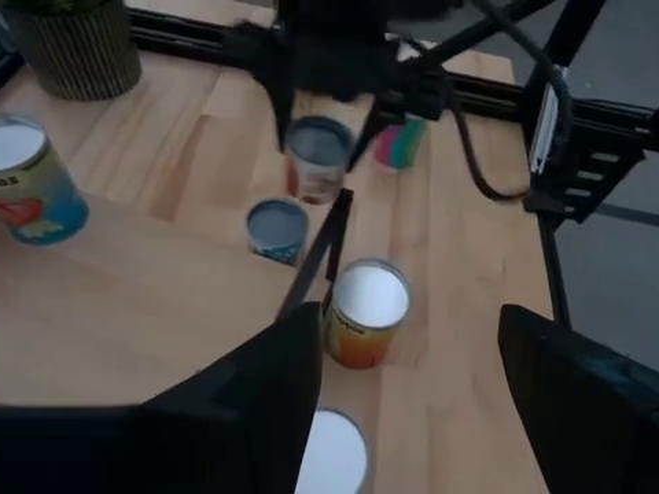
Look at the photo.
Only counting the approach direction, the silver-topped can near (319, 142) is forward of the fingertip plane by thirty-one centimetres.
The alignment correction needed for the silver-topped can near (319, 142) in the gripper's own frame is seven centimetres to the left and one centimetre up.
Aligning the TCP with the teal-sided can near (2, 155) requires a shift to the left.
